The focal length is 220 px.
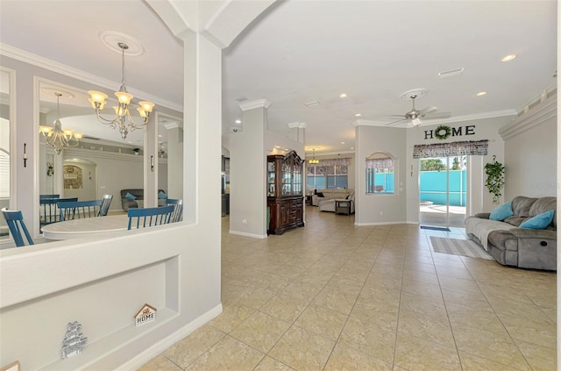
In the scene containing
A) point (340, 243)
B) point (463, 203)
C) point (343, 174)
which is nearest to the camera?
point (340, 243)

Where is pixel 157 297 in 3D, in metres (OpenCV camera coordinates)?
(-1.01, 0.92, 1.81)

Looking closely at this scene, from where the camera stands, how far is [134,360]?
4.85 ft

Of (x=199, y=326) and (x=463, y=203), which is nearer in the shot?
(x=199, y=326)

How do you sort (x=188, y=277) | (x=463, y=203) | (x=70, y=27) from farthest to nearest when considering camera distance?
(x=463, y=203)
(x=70, y=27)
(x=188, y=277)

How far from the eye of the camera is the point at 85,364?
1288mm

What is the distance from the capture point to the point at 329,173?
12.8m

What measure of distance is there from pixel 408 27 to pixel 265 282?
11.3 feet

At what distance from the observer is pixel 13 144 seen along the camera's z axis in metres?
2.81

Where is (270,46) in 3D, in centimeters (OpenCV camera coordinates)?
(-13, -180, 287)

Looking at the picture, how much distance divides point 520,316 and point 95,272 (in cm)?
347

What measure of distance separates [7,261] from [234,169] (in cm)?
435

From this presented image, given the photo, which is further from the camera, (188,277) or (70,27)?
(70,27)

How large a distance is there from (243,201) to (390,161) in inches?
194

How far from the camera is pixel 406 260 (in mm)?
3566

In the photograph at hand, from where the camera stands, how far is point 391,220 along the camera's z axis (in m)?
6.70

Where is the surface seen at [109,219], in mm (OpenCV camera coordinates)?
(-2254, 450, 2910)

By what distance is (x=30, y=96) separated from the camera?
9.62ft

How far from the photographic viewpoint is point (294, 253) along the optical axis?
12.8ft

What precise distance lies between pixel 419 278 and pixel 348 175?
376 inches

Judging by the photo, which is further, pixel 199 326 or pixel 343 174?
pixel 343 174

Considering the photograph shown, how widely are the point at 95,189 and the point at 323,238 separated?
9113 millimetres

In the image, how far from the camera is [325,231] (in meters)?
5.80
